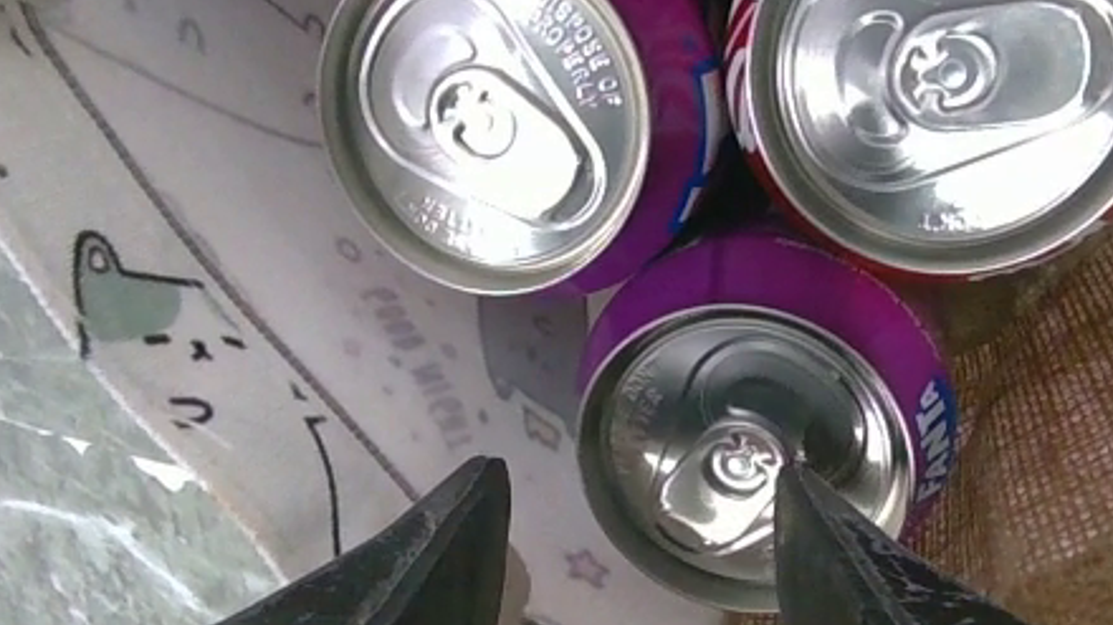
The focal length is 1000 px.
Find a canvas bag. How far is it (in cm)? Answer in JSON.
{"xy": [127, 122], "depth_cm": 14.5}
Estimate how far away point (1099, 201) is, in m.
0.128
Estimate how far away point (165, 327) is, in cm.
13.9
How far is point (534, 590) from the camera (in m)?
0.164
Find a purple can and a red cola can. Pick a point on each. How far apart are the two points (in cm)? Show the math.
Purple can: pixel (750, 355), depth ~ 15.1 cm
Red cola can: pixel (965, 39), depth ~ 12.5 cm
Offset across the image ~ 4.7 cm
Depth offset = 15.1 - 12.5 = 2.6 cm
Total distance = sqrt(offset across the image**2 + depth offset**2) = sqrt(4.7**2 + 2.6**2) = 5.4 cm
